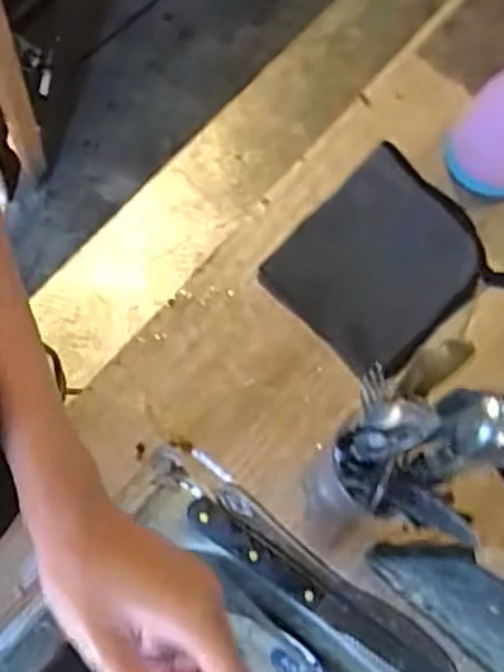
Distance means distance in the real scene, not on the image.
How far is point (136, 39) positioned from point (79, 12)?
0.153 m

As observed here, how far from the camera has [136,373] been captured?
58.9 cm

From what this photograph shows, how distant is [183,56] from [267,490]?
4.881ft

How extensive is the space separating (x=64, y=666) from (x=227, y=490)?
0.227 meters

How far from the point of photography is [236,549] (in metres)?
0.546

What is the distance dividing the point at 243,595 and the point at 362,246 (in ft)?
1.024

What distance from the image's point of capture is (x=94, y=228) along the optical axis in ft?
5.424

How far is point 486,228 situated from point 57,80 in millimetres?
1367

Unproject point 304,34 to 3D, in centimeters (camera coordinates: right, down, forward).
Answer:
(10.7, -69.1, 178.4)

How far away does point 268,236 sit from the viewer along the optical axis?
0.634 meters

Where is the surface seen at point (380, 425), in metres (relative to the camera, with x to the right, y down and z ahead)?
(0.075, 0.056, 0.449)

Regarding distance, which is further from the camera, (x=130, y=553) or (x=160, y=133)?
(x=160, y=133)

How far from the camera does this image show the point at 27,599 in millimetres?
521

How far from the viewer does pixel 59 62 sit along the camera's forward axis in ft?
5.766

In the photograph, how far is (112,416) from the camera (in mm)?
572

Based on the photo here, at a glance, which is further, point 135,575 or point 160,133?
point 160,133

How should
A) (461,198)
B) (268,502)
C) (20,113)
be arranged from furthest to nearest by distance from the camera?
(20,113)
(461,198)
(268,502)

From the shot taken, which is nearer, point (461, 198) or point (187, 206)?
point (461, 198)

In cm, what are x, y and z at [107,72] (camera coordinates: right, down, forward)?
(-35.8, -62.6, 178.4)

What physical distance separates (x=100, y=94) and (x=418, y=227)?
134.5cm

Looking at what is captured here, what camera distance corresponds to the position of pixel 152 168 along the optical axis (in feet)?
5.717

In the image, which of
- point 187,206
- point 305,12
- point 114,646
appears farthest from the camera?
point 305,12

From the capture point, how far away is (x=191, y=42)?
183.0cm
